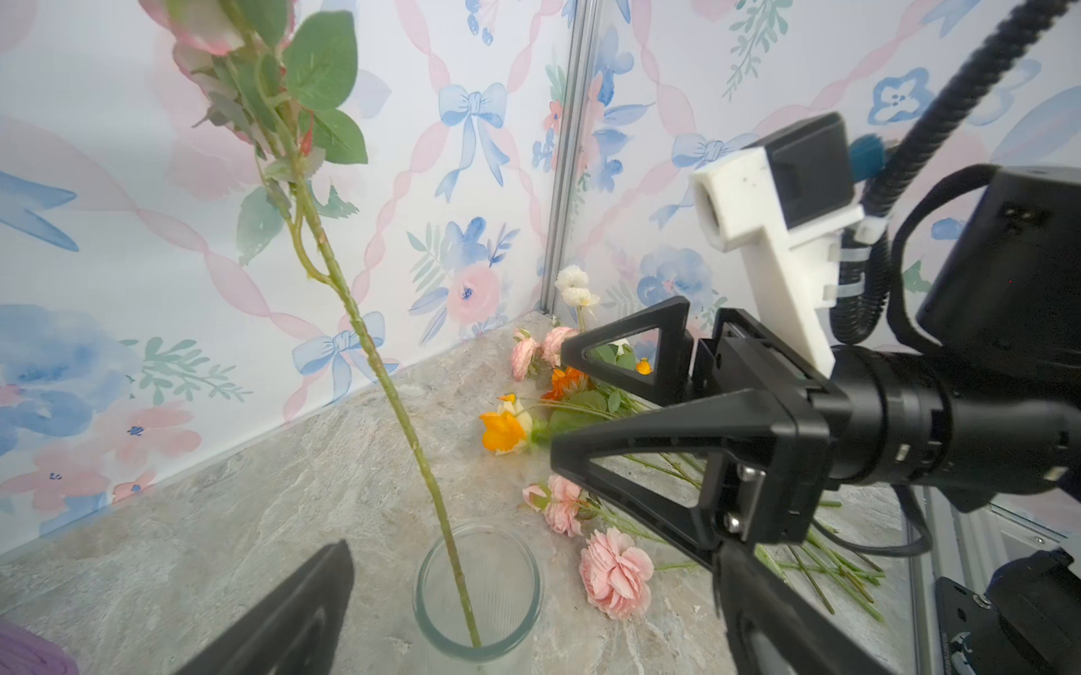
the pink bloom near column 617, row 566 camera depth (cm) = 37.0
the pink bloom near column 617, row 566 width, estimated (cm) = 6.9
